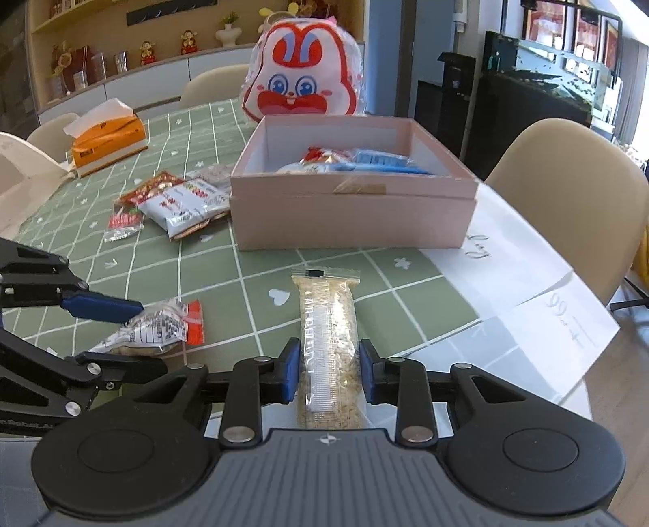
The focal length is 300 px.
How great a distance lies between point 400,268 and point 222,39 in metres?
1.559

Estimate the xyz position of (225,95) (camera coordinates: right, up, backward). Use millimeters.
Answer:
(-326, 567, -797)

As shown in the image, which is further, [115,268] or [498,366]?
[115,268]

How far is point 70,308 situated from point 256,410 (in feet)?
0.492

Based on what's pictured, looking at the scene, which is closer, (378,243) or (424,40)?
(378,243)

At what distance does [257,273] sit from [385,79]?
3076 millimetres

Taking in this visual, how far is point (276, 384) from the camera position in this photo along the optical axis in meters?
0.089

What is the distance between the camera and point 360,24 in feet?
3.578

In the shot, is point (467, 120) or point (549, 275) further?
point (467, 120)

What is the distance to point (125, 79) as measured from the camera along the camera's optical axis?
90.0 centimetres

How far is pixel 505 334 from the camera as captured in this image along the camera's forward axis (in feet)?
0.611

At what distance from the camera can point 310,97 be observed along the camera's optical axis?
16.82 inches

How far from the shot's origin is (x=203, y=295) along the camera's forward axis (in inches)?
8.18

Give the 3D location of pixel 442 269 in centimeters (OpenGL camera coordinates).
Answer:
(9.2, 0.5, -23.2)

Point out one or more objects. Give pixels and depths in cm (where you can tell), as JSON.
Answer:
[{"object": "long clear grain bar", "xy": [327, 324]}, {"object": "open pink cardboard box", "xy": [353, 214], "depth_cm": 22.9}]

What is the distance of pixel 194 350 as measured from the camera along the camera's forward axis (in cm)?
17.6

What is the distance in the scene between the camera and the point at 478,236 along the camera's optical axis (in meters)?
0.270

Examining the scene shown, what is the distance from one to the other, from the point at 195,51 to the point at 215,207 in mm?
1439
